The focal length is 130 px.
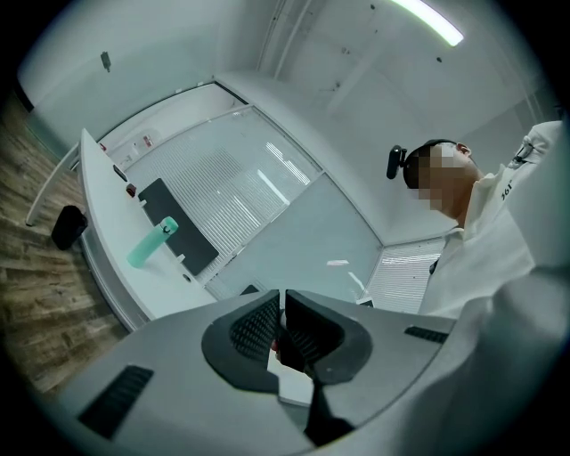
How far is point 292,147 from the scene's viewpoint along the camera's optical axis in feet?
4.741

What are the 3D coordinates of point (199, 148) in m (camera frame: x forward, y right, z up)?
(1.045, -0.801, 0.732)

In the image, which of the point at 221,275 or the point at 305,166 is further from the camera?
the point at 305,166

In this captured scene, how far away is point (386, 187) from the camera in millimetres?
1820

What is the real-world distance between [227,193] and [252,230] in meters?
0.371

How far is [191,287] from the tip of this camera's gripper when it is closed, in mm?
859

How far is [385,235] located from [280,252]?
5.097 ft

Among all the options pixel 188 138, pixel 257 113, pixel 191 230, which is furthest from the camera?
pixel 257 113

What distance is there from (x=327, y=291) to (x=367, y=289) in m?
0.590

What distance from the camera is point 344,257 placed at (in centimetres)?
132.3

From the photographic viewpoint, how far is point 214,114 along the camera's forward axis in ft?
3.917

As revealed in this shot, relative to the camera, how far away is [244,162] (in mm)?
1175

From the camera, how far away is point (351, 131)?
1.711 meters

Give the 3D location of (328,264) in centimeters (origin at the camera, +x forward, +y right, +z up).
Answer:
(123.5, 41.5, -36.9)

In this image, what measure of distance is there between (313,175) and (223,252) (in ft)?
3.942

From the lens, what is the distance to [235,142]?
3.913ft

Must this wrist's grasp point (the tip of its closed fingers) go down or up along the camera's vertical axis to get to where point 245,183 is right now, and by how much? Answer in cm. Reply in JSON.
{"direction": "up", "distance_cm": 43.0}

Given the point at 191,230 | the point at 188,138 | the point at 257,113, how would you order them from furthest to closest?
the point at 257,113
the point at 188,138
the point at 191,230

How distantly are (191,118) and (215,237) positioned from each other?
1481 millimetres

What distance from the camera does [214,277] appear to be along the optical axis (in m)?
0.872

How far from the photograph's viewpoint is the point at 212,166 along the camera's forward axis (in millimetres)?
1053

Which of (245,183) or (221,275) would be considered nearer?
(221,275)

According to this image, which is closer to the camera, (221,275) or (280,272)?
(221,275)

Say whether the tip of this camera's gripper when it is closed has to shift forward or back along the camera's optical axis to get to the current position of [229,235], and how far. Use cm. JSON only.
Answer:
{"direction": "forward", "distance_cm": 87.3}

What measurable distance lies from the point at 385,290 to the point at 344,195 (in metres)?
1.174

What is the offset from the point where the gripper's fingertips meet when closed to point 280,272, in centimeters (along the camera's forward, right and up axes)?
(94.5, -4.8, -33.0)

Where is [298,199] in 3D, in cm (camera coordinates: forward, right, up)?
(128.6, 13.3, 25.1)
